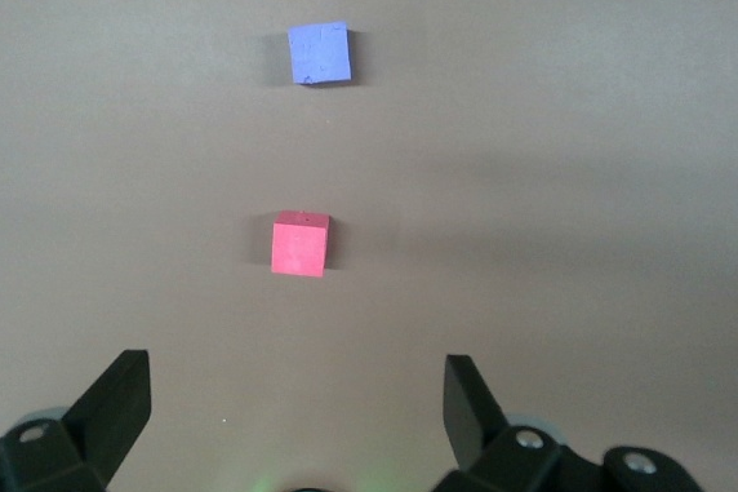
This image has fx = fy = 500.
If the end effector should aim straight at the purple-blue block, what in-plane move is needed? I need it in centimetres. Reply in plain English.
Answer:
0.1cm to the right and 17.1cm up.
Could you estimate how far the purple-blue block is from the camera? I need it in centimetres. Reply in plain English.
Answer:
I'd estimate 52.7cm.
